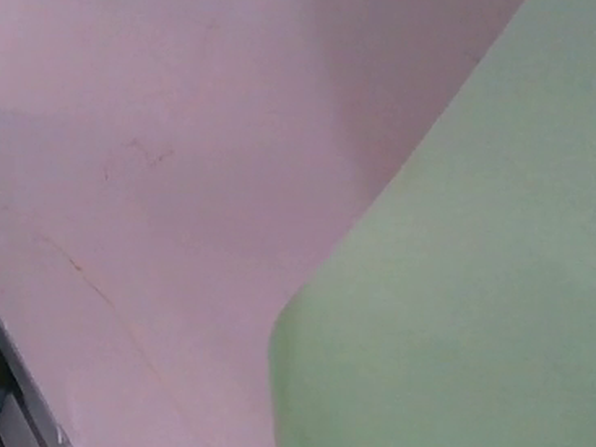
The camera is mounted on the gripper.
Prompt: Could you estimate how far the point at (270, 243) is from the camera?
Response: approx. 15.5 centimeters

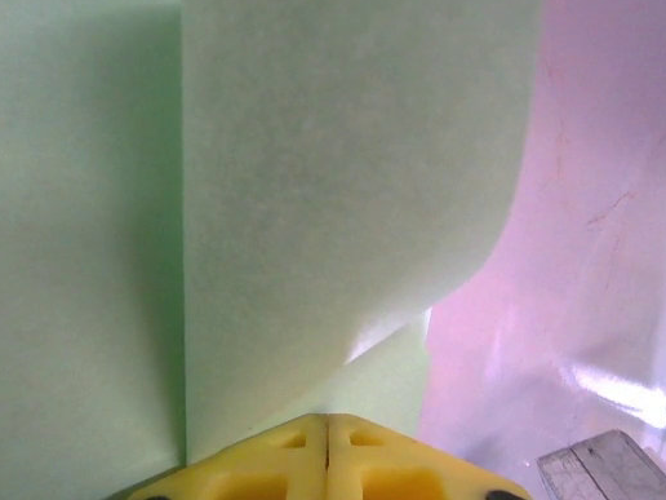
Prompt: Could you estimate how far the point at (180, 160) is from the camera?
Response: approx. 6.1 centimeters

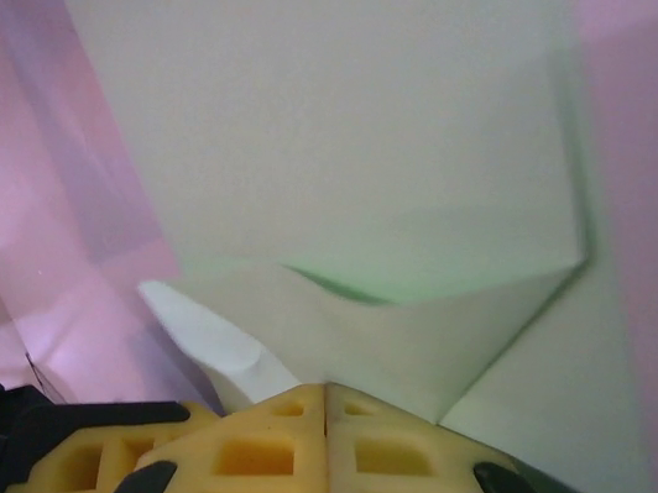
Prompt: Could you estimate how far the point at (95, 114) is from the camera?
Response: approx. 12.2 centimeters

